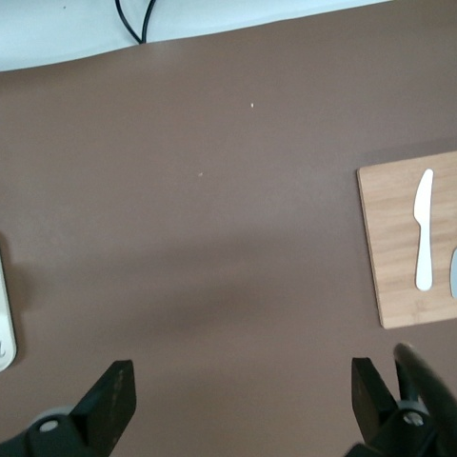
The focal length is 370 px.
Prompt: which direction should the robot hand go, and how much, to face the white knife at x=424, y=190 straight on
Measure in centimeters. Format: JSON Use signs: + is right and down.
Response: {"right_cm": 24.0, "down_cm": -7.3}

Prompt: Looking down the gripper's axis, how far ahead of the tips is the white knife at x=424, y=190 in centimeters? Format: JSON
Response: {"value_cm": 37.2}

